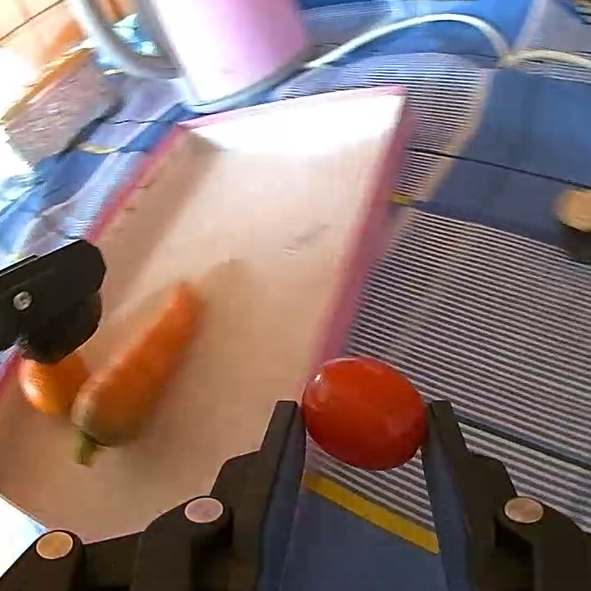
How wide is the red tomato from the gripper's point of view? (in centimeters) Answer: about 3cm
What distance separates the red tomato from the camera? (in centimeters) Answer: about 11cm
